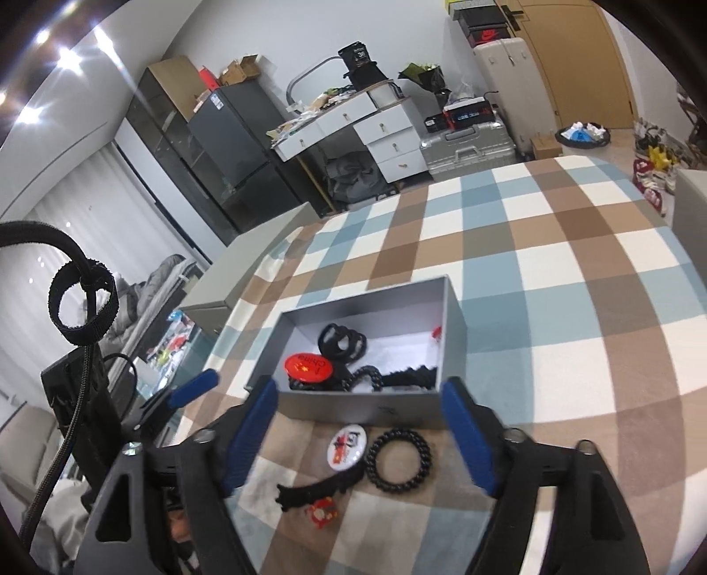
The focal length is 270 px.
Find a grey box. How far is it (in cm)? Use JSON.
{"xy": [363, 409], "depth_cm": 18.2}
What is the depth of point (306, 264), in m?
0.507
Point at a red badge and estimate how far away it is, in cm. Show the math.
Pixel: (308, 366)
Endpoints: (284, 368), (332, 368)
Span in pixels = 332 - 284 = 48 px
True span ≈ 4.3 cm
Depth = focal length * true span / span in pixels = 270 * 4.3 / 48 = 24.2 cm
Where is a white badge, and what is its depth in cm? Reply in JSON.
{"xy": [347, 445], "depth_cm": 20.0}
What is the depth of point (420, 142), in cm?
125.1
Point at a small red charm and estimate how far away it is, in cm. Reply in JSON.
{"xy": [323, 515], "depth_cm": 15.7}
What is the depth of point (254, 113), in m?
1.592
